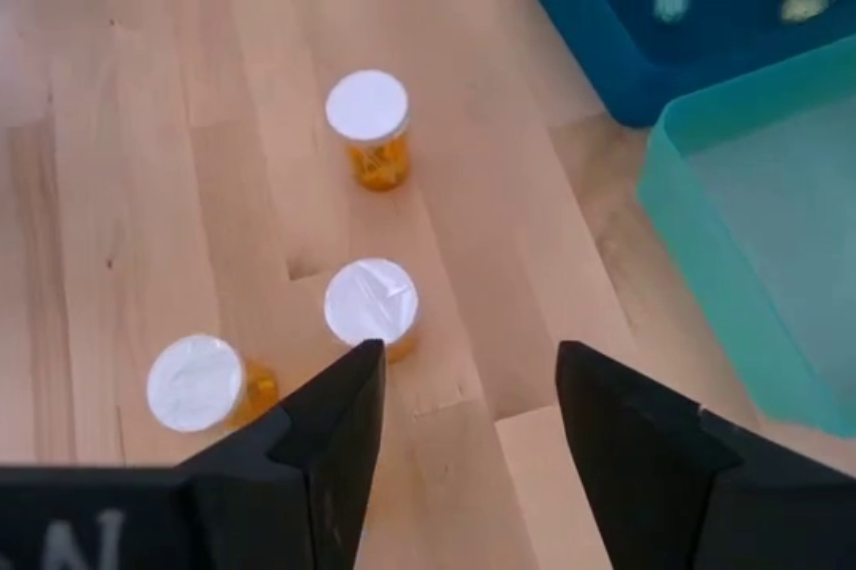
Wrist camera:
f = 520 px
Tapping the blue bin at (717, 30) on its right edge sends it which way, toward the centre or away from the centre of the image? Return JSON.
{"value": "toward the centre"}

Pulling the white cap at (195, 377) to centre it in the picture: is the leading edge its right or left side? Return JSON.
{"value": "right"}

If this photo were mirrored left to right, would the white cap at (195, 377) end up on the right half? Return JSON.
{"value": "yes"}

